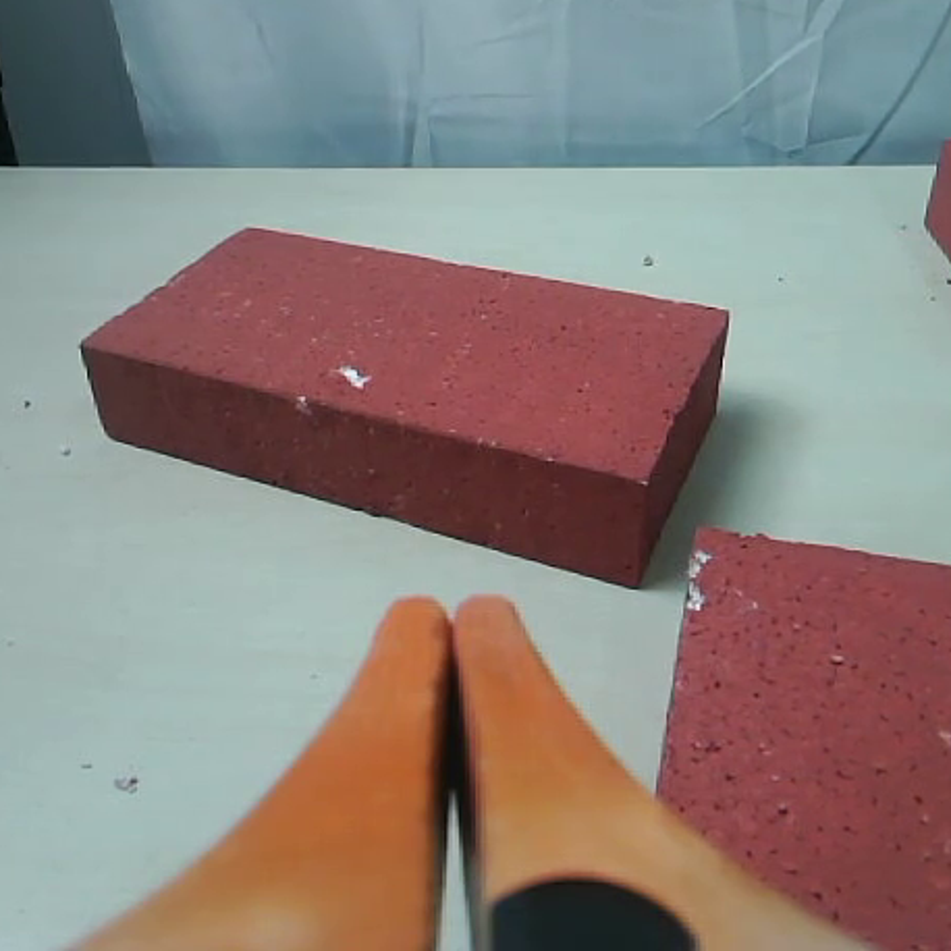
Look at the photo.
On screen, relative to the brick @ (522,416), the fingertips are lower.
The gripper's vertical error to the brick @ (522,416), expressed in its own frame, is 5.9 cm down.
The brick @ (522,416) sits 24.6 cm from the gripper's fingertips.
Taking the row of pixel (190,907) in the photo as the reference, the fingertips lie above it.
